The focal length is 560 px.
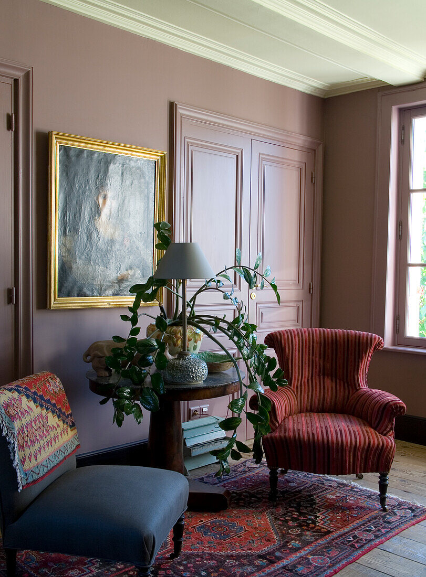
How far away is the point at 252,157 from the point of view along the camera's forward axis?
4.11 m

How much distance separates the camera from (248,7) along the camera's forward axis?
2.92 m

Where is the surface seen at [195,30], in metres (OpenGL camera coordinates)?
(-0.11, 1.60, -3.46)

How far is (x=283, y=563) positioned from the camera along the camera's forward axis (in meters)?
2.38

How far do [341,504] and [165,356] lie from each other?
4.22 ft

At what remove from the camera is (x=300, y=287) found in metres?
4.53

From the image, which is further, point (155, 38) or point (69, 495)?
point (155, 38)

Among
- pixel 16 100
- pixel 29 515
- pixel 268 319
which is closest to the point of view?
pixel 29 515

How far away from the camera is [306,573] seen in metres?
2.31

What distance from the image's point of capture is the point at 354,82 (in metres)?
4.36

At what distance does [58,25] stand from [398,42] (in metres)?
2.11

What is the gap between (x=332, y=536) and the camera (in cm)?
262

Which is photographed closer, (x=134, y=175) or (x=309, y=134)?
(x=134, y=175)

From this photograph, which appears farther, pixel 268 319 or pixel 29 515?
pixel 268 319

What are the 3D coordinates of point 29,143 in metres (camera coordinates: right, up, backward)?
(-0.95, 0.75, -2.90)

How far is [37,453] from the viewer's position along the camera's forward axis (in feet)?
6.84

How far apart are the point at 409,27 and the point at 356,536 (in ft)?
9.49

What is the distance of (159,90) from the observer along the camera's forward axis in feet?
11.5

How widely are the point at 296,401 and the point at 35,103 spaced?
7.18ft

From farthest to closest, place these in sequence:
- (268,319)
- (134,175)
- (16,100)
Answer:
1. (268,319)
2. (134,175)
3. (16,100)

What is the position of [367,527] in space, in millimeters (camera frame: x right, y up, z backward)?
(750, -1164, -2721)

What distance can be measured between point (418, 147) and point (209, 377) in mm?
2565

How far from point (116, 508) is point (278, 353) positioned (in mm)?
1671
